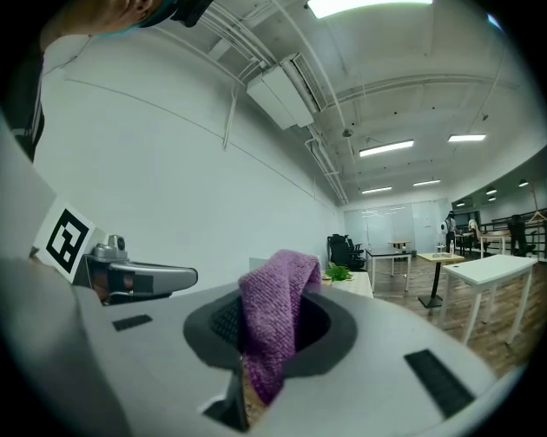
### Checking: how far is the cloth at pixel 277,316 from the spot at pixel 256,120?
2.17 m

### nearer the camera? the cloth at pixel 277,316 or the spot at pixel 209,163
the cloth at pixel 277,316

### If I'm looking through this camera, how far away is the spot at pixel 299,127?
1.96 m

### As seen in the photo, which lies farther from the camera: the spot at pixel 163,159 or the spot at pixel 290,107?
the spot at pixel 290,107

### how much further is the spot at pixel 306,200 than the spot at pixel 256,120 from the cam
1.10 m

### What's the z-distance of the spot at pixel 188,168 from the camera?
0.88 m

